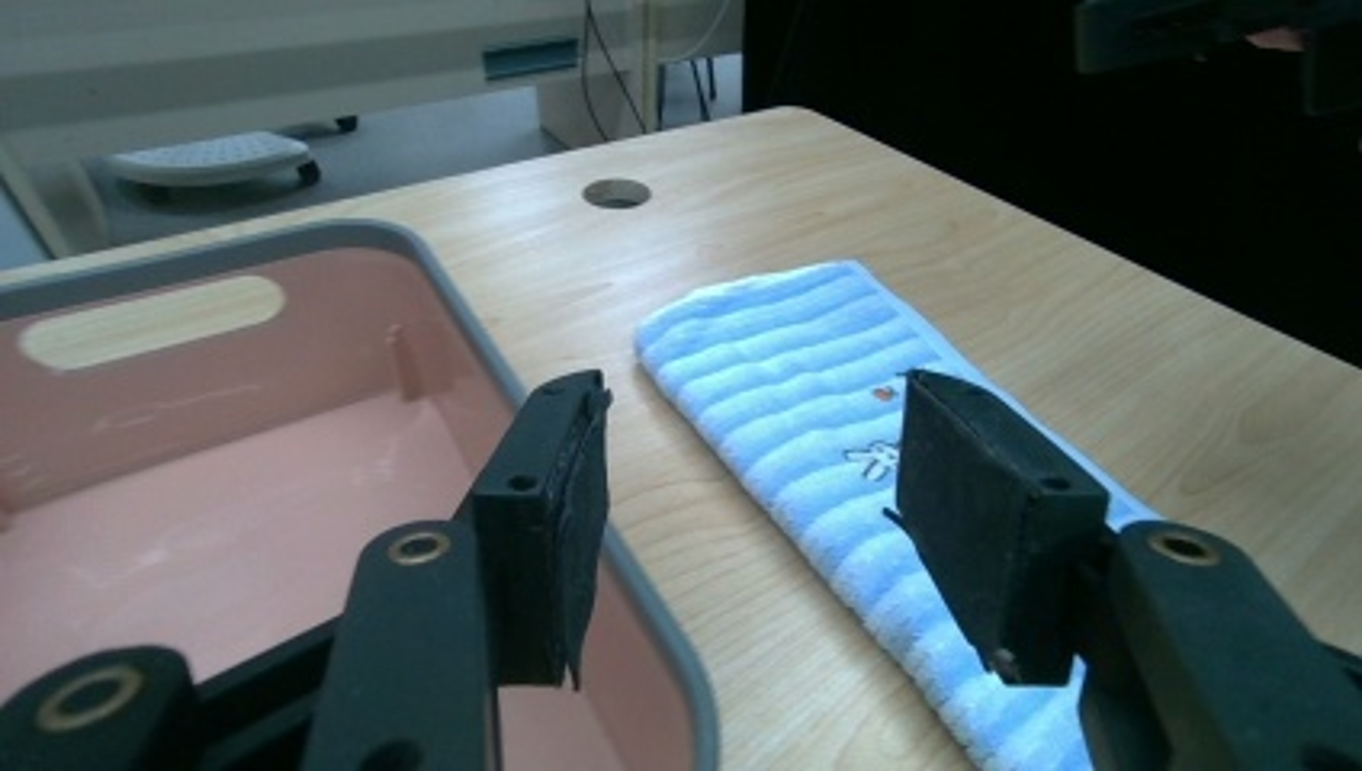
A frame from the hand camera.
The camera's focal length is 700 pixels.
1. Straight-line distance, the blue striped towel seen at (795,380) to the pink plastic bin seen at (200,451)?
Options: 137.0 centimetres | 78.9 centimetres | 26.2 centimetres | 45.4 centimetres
26.2 centimetres
